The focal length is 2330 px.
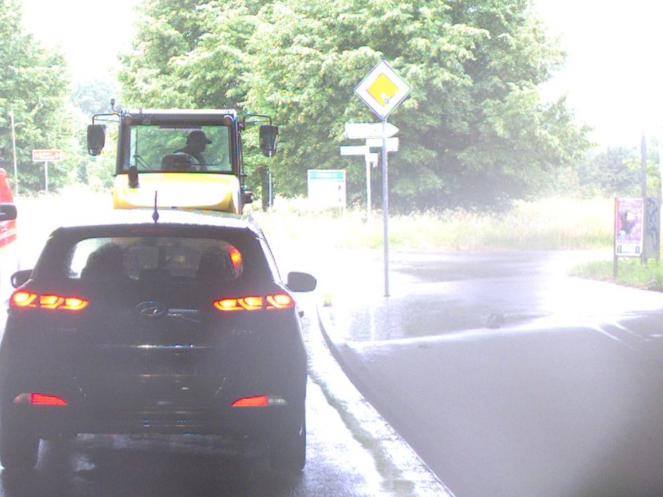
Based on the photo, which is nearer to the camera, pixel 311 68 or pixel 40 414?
pixel 40 414

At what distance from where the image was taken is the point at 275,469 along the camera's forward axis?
1291 cm

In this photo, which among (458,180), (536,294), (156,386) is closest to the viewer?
(156,386)

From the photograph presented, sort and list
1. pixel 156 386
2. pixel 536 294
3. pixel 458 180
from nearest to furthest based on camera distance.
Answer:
pixel 156 386 < pixel 536 294 < pixel 458 180

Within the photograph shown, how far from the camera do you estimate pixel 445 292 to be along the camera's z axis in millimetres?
31978

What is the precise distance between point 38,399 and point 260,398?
3.82 feet

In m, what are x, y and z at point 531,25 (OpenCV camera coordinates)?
(5.30, -5.87, 62.16)

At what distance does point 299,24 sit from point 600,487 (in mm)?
51741

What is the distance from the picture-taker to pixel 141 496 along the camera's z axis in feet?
39.8

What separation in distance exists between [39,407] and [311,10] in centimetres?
5062

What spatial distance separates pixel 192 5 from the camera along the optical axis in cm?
7213

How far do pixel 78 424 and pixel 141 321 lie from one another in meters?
0.63

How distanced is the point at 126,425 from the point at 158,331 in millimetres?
525

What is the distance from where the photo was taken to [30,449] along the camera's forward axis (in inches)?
483

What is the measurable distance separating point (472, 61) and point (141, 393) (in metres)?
48.6

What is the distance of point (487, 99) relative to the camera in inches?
2431

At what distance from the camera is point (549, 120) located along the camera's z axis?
2393 inches

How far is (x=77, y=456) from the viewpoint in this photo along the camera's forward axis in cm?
1218

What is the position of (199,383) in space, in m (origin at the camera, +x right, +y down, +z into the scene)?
(-0.69, 0.70, 12.18)

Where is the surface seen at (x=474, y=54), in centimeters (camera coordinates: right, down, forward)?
(369, -498, 6027)

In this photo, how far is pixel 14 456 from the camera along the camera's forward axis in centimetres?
1214

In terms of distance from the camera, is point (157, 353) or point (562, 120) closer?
point (157, 353)

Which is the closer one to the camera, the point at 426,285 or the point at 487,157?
the point at 426,285
